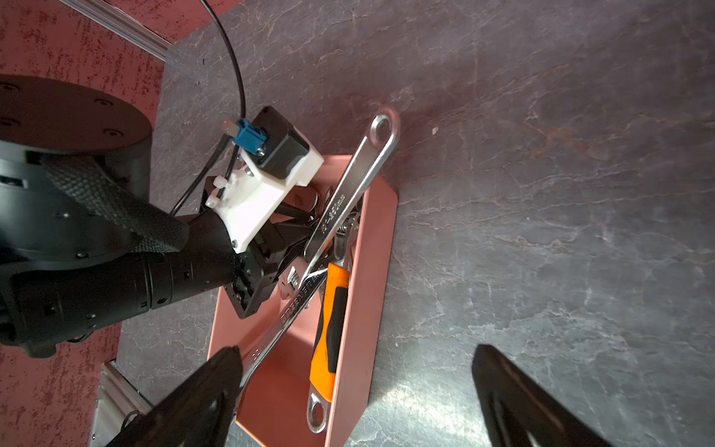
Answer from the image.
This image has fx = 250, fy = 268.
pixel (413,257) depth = 9.9 in
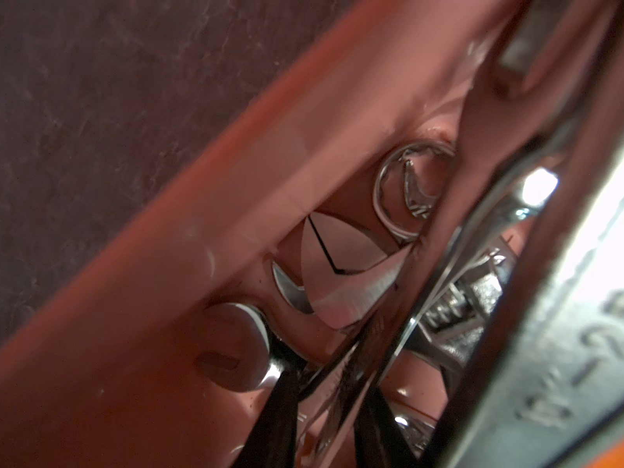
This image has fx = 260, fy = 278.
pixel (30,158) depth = 4.8 in
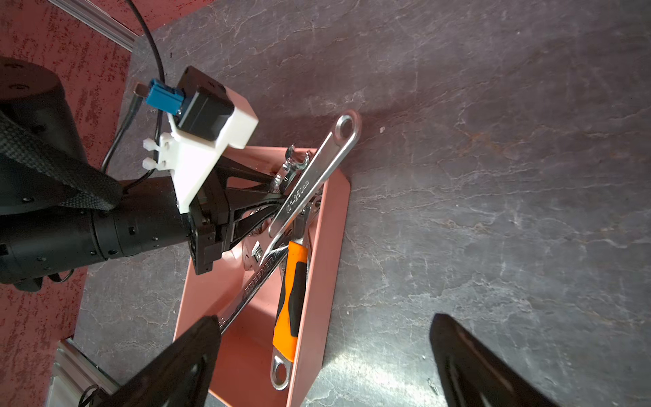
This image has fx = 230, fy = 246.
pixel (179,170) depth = 6.8 in
